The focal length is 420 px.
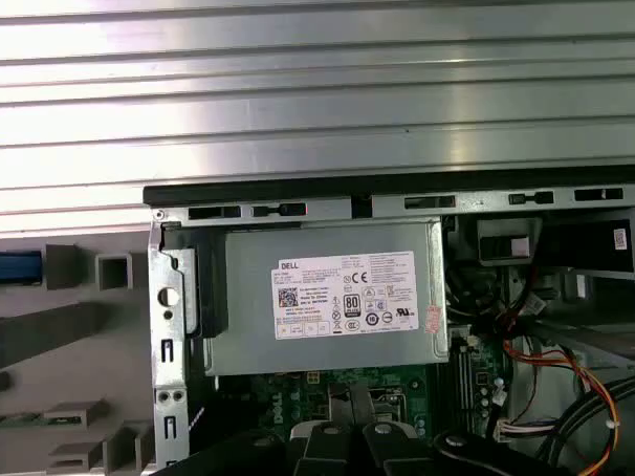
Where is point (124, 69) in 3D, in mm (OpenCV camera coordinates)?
(-180, -157, 386)

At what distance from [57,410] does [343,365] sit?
27.9cm

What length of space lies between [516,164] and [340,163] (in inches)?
6.51

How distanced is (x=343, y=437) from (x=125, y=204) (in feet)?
1.119

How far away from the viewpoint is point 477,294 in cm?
36.7

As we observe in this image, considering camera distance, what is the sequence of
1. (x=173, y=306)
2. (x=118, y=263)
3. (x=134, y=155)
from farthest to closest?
(x=134, y=155) > (x=118, y=263) > (x=173, y=306)

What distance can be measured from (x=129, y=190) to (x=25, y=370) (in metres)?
0.184

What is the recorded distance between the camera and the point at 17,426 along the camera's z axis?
35.2cm

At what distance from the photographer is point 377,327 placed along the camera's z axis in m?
0.222

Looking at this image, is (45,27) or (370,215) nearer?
(370,215)

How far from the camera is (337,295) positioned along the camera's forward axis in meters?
0.222

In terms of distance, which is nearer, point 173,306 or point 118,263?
point 173,306

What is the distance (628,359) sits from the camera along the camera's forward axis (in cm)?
22.9

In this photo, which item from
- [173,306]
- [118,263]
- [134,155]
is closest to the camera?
[173,306]

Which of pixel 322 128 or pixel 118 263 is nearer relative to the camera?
pixel 118 263

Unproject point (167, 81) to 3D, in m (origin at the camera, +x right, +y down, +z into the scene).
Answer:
(-0.140, -0.146, 0.386)

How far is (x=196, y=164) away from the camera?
0.383 m

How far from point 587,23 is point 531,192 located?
291mm

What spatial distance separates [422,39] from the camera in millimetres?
388

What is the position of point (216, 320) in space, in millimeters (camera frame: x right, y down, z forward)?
(-52, 42, 213)

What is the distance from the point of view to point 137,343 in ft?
1.222

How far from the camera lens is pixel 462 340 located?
0.359m

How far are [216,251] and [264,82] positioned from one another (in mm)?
227
